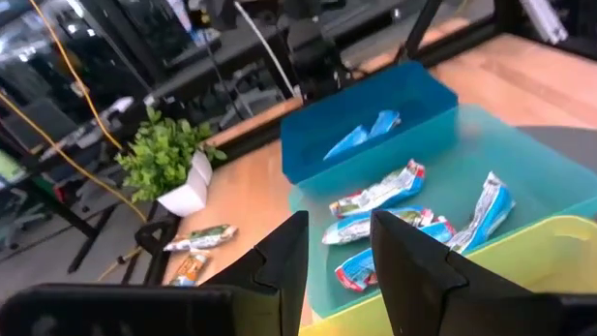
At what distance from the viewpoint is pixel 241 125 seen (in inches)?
32.27

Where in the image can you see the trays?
[313, 270]

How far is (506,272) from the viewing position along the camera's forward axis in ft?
0.874

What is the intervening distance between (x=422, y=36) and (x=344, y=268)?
487 mm

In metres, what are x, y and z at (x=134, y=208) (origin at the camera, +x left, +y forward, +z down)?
(1.472, 2.811, 0.366)

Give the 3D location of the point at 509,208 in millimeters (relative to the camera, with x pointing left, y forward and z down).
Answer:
(-216, 316, 42)

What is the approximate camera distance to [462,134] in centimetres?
40.9

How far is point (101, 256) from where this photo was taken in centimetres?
246.0

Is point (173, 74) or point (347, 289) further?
point (173, 74)

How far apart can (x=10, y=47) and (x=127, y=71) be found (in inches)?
55.29

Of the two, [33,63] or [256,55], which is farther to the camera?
[33,63]

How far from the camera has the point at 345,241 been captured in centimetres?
37.8

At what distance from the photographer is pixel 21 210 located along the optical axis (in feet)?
11.569

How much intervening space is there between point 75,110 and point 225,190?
3516 mm

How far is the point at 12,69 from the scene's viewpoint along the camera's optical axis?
120.63 inches

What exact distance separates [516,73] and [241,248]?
1.699 ft

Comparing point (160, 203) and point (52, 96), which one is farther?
point (52, 96)

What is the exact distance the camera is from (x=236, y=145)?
0.724 meters
